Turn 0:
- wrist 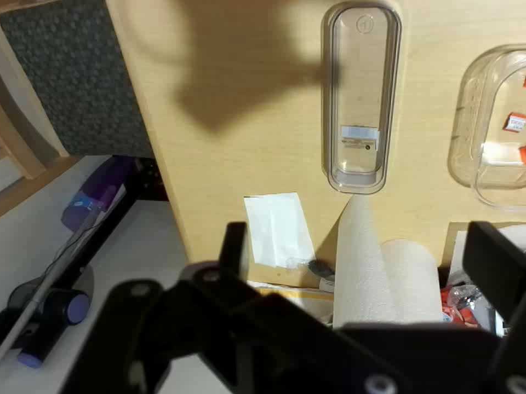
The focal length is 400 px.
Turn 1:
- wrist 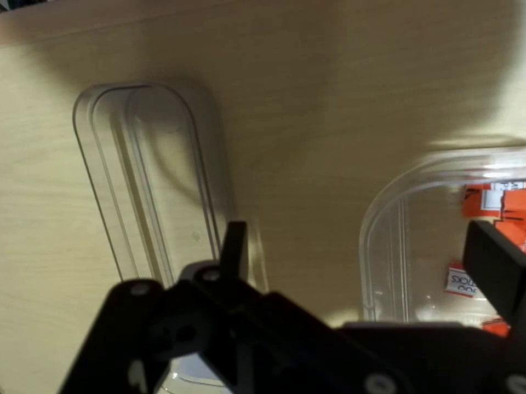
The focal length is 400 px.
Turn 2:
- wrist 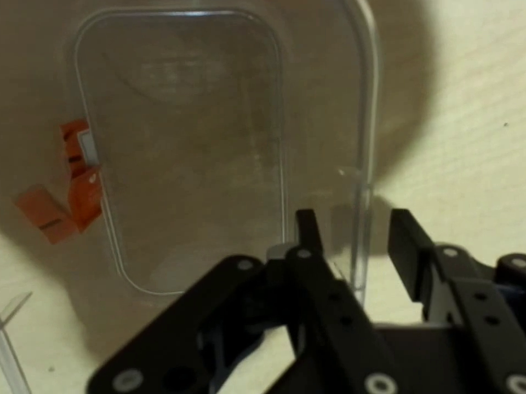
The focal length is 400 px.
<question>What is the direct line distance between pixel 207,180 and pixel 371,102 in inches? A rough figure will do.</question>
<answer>~4 inches.</answer>
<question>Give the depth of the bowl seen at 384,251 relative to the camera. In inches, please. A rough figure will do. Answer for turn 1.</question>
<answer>~11 inches.</answer>
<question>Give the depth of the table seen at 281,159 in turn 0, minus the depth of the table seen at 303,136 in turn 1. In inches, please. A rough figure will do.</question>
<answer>14 inches.</answer>
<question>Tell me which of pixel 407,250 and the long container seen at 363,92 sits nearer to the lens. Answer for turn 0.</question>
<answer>The long container seen at 363,92.</answer>
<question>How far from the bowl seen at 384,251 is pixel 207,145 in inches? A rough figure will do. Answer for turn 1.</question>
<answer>~6 inches.</answer>
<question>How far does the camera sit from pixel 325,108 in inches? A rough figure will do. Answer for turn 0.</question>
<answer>~22 inches.</answer>
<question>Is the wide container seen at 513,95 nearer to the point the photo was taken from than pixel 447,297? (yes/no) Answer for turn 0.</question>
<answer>Yes.</answer>
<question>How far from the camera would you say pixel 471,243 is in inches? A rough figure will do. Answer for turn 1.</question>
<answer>~6 inches.</answer>
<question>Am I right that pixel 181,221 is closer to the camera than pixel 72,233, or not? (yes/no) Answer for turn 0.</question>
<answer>Yes.</answer>
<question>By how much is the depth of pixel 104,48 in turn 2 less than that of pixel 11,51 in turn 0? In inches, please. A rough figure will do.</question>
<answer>35 inches.</answer>
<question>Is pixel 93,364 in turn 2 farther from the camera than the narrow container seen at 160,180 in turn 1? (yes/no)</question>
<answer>No.</answer>
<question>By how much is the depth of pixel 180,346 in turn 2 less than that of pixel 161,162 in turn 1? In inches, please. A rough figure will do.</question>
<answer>9 inches.</answer>
